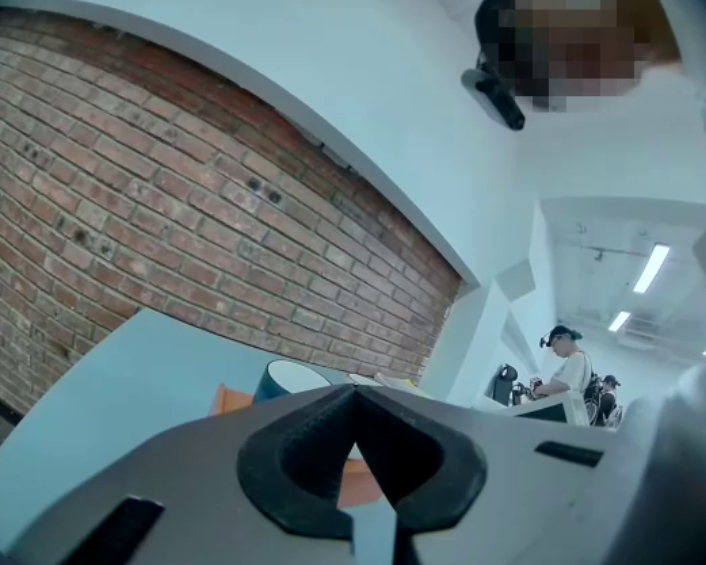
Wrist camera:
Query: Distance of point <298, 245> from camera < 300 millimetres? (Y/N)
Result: N
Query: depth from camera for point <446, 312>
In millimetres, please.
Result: 1083 millimetres
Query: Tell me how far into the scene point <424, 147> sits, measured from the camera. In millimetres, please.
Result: 654 millimetres
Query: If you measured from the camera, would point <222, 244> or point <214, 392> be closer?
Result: point <214, 392>
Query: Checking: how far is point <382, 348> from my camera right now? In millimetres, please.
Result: 854 millimetres
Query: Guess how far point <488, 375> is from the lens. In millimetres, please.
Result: 1656 millimetres
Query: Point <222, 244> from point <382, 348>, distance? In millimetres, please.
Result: 718 millimetres
